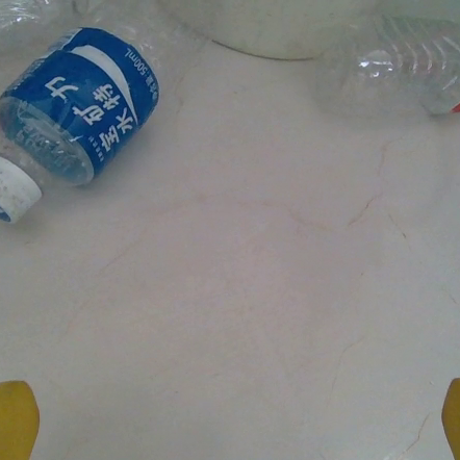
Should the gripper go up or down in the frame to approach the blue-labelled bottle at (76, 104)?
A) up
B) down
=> A)
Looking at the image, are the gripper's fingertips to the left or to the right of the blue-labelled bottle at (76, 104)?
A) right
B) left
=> A)
